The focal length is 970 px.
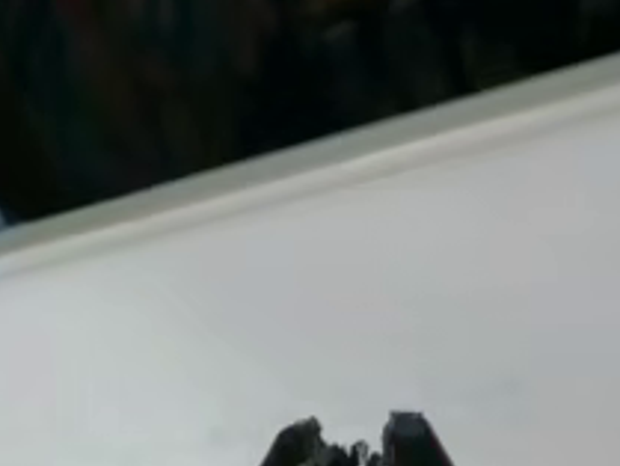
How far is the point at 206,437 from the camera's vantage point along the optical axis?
0.90m

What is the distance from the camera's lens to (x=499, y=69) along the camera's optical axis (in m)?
0.80

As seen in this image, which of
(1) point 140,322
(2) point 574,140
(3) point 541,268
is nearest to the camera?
(2) point 574,140

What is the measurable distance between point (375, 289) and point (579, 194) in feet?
0.59

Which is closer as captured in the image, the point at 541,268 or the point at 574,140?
the point at 574,140

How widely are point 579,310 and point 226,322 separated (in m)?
0.29

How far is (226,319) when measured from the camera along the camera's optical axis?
2.733 feet

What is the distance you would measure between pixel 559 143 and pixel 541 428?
0.849 feet

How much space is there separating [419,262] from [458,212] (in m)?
0.06

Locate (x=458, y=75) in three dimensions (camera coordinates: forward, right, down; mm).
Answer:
(804, 126, -134)

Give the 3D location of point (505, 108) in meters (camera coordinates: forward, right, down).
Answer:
(0.709, 0.146, -0.093)

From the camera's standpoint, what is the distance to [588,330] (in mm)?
759

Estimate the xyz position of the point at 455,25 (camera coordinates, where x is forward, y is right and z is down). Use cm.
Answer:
(78.6, 12.1, -17.3)

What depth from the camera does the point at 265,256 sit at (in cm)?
79.4

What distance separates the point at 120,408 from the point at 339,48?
0.39 metres

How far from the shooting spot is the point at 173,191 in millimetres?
842

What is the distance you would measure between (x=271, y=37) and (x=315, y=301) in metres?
0.23

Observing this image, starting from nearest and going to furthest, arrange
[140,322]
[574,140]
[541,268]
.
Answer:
[574,140]
[541,268]
[140,322]

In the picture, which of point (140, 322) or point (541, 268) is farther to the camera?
point (140, 322)

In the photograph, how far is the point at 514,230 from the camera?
732 millimetres

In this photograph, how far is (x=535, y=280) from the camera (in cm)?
74.8

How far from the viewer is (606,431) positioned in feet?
2.63
